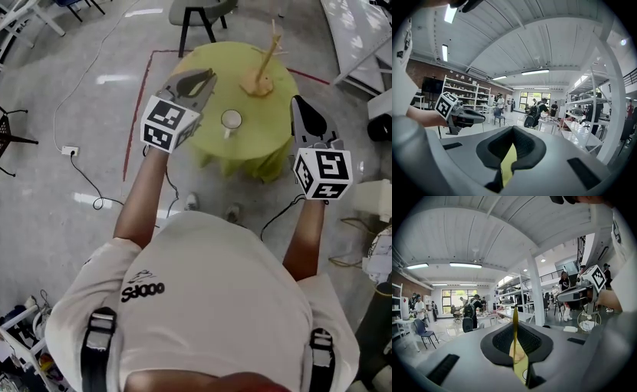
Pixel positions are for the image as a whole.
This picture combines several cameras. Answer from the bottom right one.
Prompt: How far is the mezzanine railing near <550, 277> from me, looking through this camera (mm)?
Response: 6642 millimetres.

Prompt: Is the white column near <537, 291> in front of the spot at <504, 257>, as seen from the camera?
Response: Yes.

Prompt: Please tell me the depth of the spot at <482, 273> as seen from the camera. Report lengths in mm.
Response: 3168 millimetres.

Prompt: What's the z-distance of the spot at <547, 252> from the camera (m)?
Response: 5.114 metres.

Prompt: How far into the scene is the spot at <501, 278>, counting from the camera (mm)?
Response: 3762 millimetres.

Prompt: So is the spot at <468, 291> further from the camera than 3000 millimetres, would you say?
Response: Yes.

